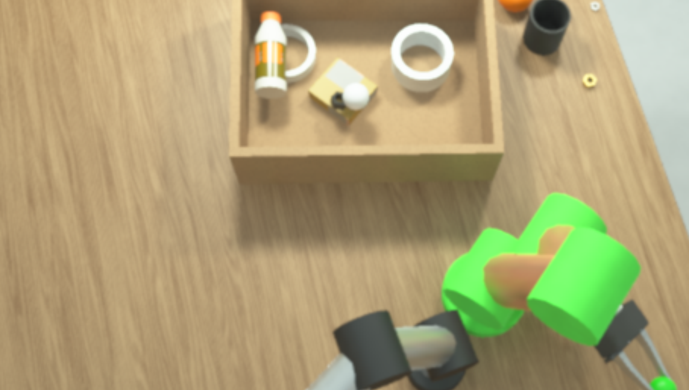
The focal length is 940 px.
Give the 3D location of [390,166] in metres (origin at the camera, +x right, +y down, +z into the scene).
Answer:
(0.071, -0.044, 1.425)

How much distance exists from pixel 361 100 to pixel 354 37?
164 millimetres

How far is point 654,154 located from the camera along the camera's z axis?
150.2cm

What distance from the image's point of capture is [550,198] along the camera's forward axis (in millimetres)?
1304

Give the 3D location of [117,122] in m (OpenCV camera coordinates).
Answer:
(-0.353, -0.114, 1.530)

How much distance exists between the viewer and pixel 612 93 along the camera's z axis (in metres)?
1.538

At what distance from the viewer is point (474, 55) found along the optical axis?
5.119 feet

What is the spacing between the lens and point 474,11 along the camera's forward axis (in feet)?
5.097

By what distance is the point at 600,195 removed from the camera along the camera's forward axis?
1480 mm

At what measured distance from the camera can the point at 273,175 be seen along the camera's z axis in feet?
4.779

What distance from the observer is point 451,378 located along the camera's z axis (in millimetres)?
1354

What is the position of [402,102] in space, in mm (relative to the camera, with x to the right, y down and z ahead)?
(96, -151, 1533)

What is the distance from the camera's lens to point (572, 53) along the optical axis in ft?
5.128
